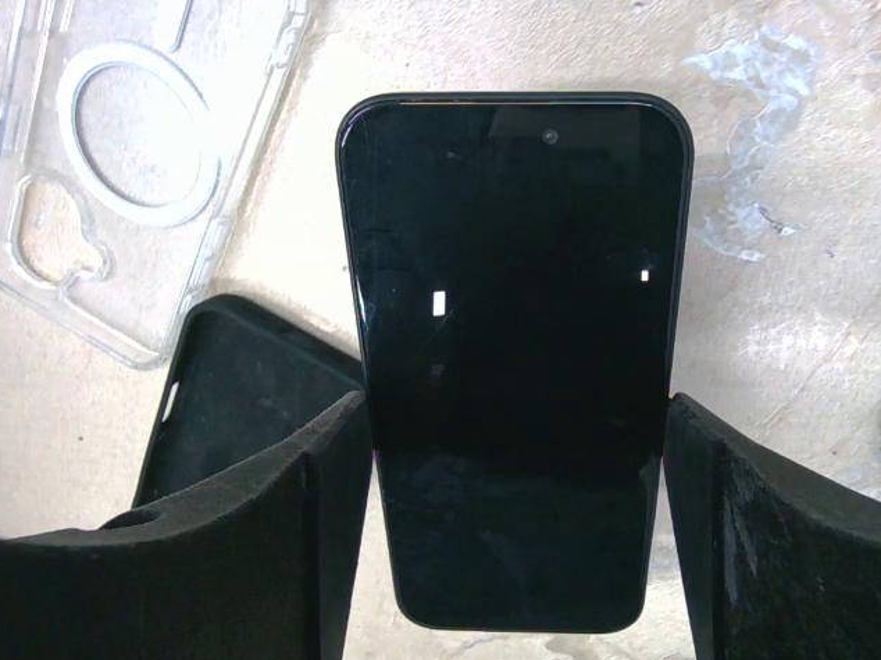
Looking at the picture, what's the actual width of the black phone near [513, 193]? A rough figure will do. 3 inches.
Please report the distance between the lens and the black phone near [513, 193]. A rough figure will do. 5 inches.
